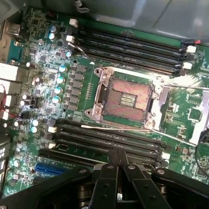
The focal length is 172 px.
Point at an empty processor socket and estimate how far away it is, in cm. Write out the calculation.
Location: (128, 98)
Opposite edges: (107, 95), (149, 104)
Size in the image = √((149 - 107)² + (104 - 95)²) = 43 px
True size ≈ 5.8 cm
Depth = focal length × true size / size in the image = 172 × 5.8 / 43 = 23.2 cm
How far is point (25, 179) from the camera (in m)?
0.241
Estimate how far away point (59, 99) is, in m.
0.227
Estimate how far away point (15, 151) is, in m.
0.240
